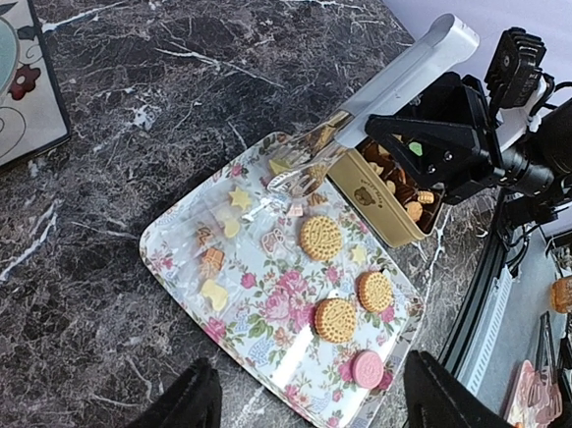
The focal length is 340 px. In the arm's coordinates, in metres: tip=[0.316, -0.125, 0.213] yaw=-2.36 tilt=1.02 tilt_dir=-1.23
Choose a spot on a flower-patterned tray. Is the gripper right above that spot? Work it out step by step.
Flower-patterned tray: pixel (262, 327)
Spot straight below the gripper: (174, 351)
Gap right in the picture ≈ 0.080 m
Gap up in the picture ≈ 0.028 m
Picture right, in the arm's axes = (cos(yaw), sin(yaw)) = (cos(-2.36), sin(-2.36)) = (-0.710, -0.704)
Picture up, in the arm's axes = (-sin(yaw), cos(yaw)) = (0.704, -0.710)
Move = gap right × picture right + gap up × picture up = 0.080 × (-0.710, -0.704) + 0.028 × (0.704, -0.710) = (-0.037, -0.076) m
New position = tip + move = (0.316, -0.125) + (-0.037, -0.076) = (0.279, -0.201) m
Length of the move = √((-0.037)² + (-0.076)²) = 0.085 m
Lined up (within 0.02 m)? 0.085 ≥ 0.02, so no
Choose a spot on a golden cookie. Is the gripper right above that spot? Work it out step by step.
Golden cookie: pixel (319, 236)
Spot straight below the gripper: (174, 351)
Gap right in the picture ≈ 0.137 m
Gap up in the picture ≈ 0.124 m
Picture right, in the arm's axes = (cos(yaw), sin(yaw)) = (cos(-2.36), sin(-2.36)) = (-0.710, -0.704)
Picture up, in the arm's axes = (-sin(yaw), cos(yaw)) = (0.704, -0.710)
Move = gap right × picture right + gap up × picture up = 0.137 × (-0.710, -0.704) + 0.124 × (0.704, -0.710) = (-0.010, -0.184) m
New position = tip + move = (0.316, -0.125) + (-0.010, -0.184) = (0.306, -0.309) m
Length of the move = √((-0.010)² + (-0.184)²) = 0.184 m
Lined up (within 0.02 m)? 0.184 ≥ 0.02, so no
